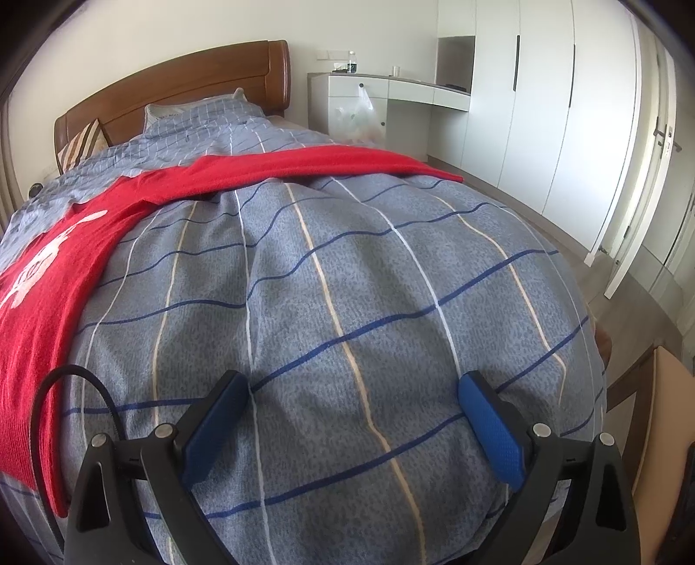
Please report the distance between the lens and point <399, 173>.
22.4 centimetres.
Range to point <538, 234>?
14.9 centimetres.
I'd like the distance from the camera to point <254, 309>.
12.0 centimetres.
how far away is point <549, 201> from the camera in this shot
129.0 centimetres.
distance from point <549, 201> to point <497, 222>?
175.4 centimetres.
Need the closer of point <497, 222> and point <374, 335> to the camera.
Point <374, 335>.
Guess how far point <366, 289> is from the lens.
11.5 centimetres.
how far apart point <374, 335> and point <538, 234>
14.3 centimetres.
